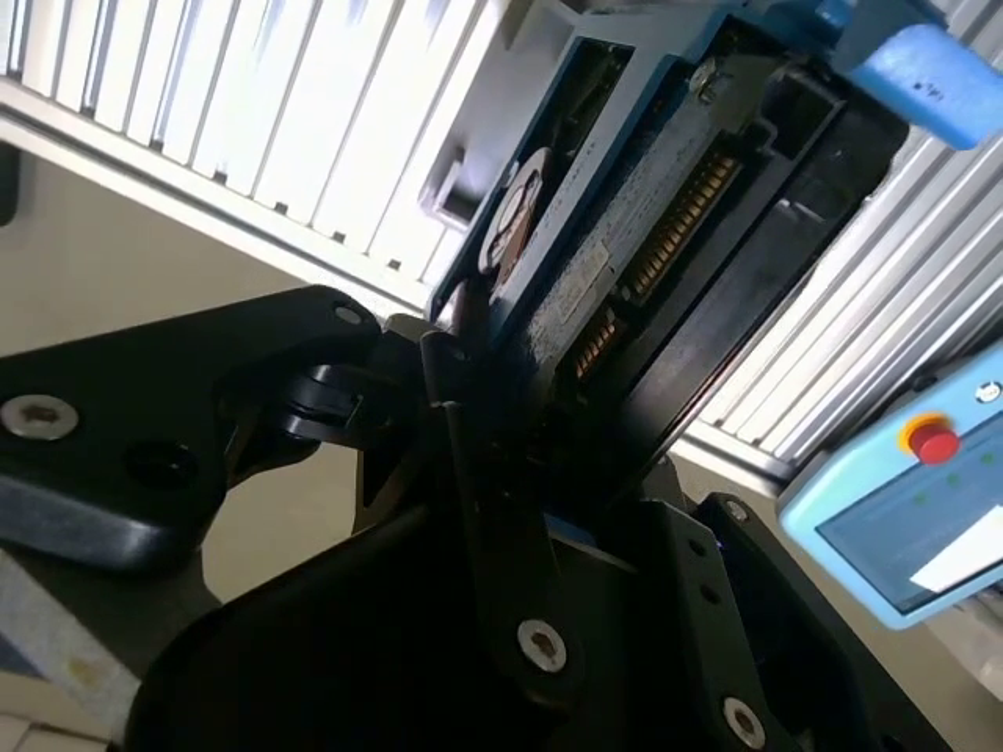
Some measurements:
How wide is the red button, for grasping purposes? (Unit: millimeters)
About 28 millimeters
